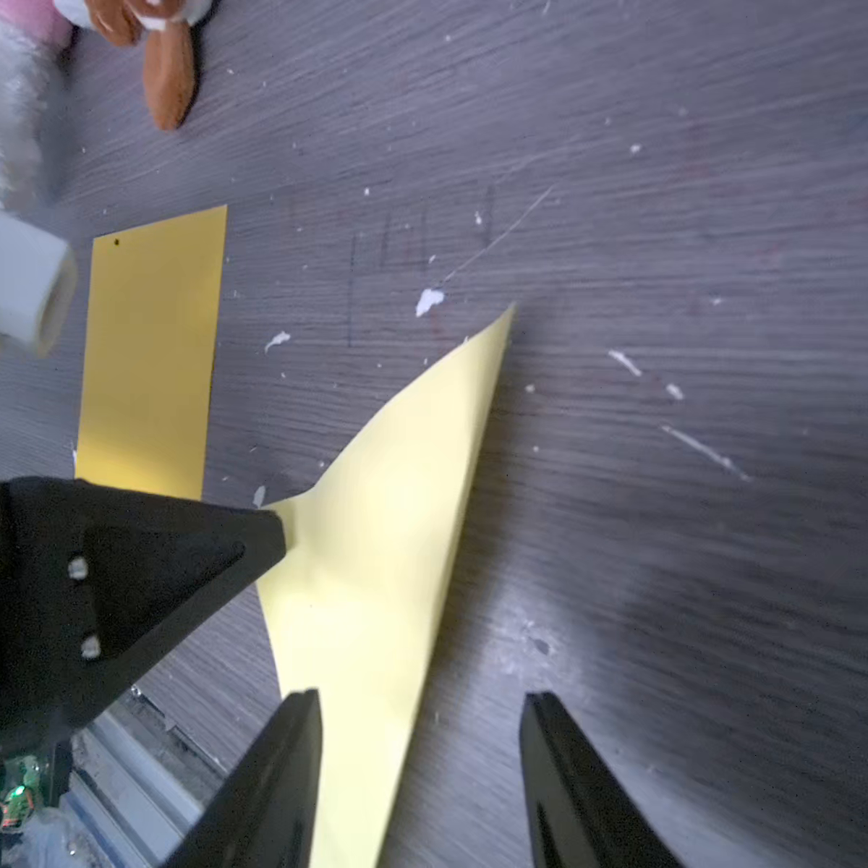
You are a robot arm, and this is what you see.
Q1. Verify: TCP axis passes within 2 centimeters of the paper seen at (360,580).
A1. No.

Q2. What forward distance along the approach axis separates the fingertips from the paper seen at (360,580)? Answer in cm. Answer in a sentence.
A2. To be level with the paper seen at (360,580), the gripper must still advance 6.3 centimeters.

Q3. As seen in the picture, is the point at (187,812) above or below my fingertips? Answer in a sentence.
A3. The point at (187,812) appears below the fingertips in the picture.

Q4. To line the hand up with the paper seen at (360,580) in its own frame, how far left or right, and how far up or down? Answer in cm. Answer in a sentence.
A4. The alignment correction needed for the paper seen at (360,580) in the gripper's frame is 2.4 centimeters left and 2.5 centimeters down.

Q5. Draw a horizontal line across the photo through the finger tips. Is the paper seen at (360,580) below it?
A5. No.

